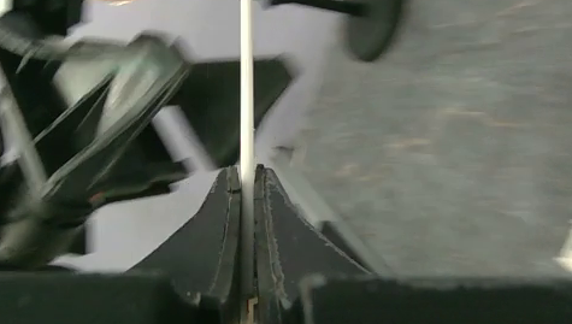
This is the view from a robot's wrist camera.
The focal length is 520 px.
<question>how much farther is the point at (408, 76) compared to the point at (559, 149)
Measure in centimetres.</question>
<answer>17 cm</answer>
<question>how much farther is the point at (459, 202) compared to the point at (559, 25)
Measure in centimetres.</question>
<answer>8 cm</answer>
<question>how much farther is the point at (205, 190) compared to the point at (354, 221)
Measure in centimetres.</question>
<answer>22 cm</answer>
